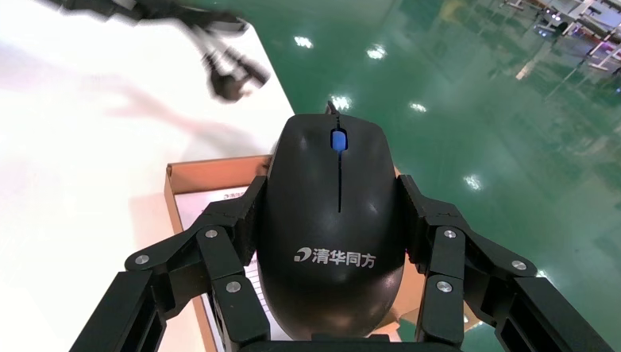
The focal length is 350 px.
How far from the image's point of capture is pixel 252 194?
0.462ft

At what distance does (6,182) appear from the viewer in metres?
0.343

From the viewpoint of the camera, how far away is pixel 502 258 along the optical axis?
0.104m

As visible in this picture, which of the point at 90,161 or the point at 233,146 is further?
the point at 233,146

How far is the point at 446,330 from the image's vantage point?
0.256ft

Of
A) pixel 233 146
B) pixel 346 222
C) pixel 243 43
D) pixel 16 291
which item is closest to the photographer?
pixel 346 222

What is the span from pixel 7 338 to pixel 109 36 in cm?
47.5

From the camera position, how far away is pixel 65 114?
0.427 metres

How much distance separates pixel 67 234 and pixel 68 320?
8.5cm

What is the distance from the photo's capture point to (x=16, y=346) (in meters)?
0.264

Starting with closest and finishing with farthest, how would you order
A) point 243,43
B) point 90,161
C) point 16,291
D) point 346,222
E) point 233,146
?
point 346,222
point 16,291
point 90,161
point 233,146
point 243,43

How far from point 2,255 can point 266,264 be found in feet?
0.995

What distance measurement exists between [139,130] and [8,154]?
0.446ft

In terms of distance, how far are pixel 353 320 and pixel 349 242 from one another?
27mm

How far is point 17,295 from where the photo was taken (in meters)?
0.285

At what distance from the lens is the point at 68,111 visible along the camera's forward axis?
432 millimetres

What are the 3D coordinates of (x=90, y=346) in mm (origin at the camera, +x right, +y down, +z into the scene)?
(-47, 36, 74)

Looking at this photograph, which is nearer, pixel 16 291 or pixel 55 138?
pixel 16 291

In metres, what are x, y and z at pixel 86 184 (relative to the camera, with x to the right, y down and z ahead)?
(-0.242, 0.010, 0.376)

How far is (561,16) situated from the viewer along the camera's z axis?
4646 millimetres

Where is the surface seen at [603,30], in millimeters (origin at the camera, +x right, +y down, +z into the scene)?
(3775, -1869, 4373)

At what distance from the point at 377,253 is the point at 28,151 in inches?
16.39

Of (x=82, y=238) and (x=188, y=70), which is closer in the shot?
(x=82, y=238)
